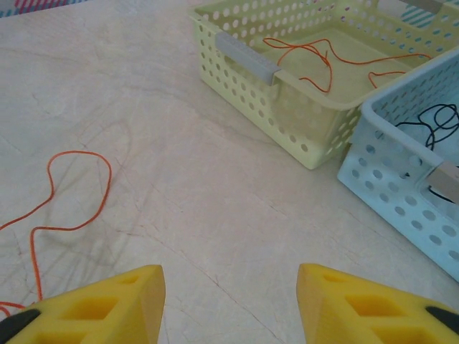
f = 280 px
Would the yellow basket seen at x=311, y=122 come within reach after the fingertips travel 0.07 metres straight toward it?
nope
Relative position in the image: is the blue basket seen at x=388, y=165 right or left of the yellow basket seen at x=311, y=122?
right
